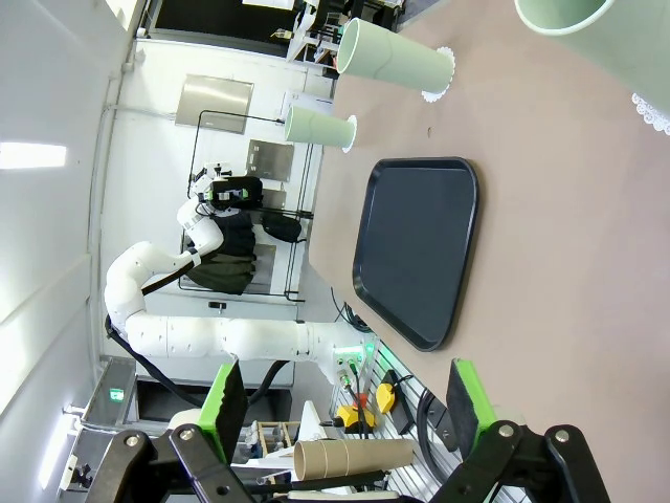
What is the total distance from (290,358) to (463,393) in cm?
88.8

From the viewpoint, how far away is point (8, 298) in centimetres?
204.1

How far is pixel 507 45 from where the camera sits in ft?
1.258

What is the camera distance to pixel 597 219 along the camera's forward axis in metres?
0.276

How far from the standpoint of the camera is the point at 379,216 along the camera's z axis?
0.701 meters

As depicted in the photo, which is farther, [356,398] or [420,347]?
[356,398]

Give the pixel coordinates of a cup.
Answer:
(597, 43)

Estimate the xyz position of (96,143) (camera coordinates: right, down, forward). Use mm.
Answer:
(-2632, -1363, 3444)

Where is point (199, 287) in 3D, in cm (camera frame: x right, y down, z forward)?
(-158.0, 23.4, 419.3)

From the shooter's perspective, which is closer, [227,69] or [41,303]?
[41,303]

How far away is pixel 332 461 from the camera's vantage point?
687mm

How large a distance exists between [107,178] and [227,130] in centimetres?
153.3

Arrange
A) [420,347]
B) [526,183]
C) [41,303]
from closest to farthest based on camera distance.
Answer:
[526,183]
[420,347]
[41,303]

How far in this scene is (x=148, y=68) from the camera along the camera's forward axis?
11.787 ft

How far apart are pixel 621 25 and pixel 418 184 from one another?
459mm

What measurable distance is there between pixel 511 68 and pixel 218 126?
4.090 meters

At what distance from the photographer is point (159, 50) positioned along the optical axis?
357.8cm

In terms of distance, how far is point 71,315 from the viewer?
3269 mm
